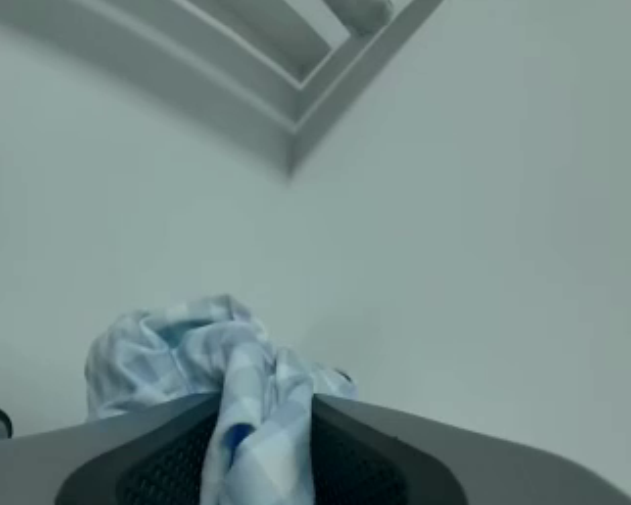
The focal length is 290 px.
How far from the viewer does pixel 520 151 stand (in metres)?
0.407

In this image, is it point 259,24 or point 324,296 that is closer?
point 324,296

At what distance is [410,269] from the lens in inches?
19.01

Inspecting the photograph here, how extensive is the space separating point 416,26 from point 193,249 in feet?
2.371

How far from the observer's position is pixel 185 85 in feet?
1.740

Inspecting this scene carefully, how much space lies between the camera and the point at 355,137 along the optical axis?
63.9 cm

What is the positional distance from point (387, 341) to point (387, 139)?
38.8cm

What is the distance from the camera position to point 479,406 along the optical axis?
0.357m

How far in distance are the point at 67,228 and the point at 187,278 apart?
221 mm

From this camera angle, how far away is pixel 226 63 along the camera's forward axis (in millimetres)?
625

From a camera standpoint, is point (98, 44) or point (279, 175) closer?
point (98, 44)

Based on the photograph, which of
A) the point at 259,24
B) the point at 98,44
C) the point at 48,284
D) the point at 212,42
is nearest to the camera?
the point at 48,284

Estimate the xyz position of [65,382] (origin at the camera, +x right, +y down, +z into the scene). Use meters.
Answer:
(-0.353, 0.194, 0.317)

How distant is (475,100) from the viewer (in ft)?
1.554

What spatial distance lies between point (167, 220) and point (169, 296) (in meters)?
0.137

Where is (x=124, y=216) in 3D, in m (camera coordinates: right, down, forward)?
(-0.310, -0.059, 0.419)

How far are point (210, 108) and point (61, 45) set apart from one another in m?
0.322

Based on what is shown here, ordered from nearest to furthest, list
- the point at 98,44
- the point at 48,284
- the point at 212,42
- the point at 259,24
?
1. the point at 48,284
2. the point at 98,44
3. the point at 212,42
4. the point at 259,24

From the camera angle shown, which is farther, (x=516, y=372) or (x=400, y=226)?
(x=400, y=226)

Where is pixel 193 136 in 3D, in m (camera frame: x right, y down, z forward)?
(-0.242, -0.238, 0.538)

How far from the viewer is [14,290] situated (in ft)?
0.915

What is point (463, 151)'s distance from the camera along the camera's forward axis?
471 mm

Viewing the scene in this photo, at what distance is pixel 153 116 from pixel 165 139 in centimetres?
5.2
